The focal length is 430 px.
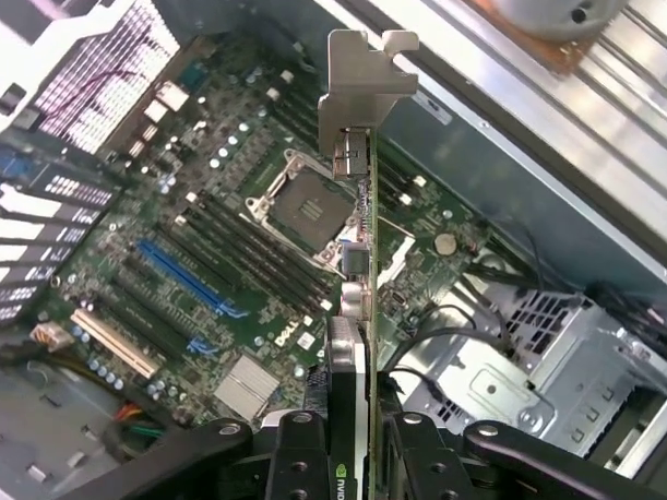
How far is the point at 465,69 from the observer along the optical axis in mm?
414

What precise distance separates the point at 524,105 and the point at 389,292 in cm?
22.6

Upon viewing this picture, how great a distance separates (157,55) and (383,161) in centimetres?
20.3

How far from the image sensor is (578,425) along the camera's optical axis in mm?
310

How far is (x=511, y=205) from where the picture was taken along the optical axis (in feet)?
1.047

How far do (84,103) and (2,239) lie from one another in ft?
0.354

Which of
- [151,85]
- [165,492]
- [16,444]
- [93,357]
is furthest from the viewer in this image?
[93,357]

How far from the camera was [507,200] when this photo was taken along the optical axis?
0.317 m

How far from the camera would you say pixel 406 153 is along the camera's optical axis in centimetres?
38.5

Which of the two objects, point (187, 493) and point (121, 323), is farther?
point (121, 323)

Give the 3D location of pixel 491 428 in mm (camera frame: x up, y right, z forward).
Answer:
(-42, 37, 100)

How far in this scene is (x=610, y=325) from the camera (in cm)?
26.3

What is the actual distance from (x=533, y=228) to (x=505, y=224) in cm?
3.5

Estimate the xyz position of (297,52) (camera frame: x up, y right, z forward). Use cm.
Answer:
(16.4, -3.0, 35.7)

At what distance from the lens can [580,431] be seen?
30.9cm

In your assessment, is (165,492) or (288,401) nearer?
(165,492)

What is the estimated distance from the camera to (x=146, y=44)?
310 mm

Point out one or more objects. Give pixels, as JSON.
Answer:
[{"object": "gpu", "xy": [366, 97]}]
